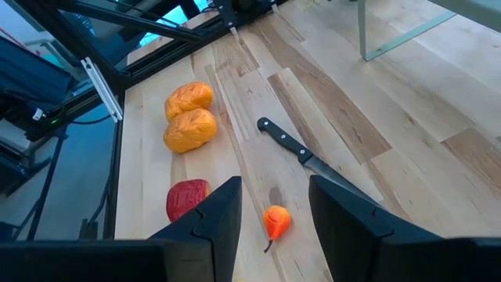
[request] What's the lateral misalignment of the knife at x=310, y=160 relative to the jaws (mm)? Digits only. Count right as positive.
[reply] 59
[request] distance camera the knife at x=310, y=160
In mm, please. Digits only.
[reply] 325
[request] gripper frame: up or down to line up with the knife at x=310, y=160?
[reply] down
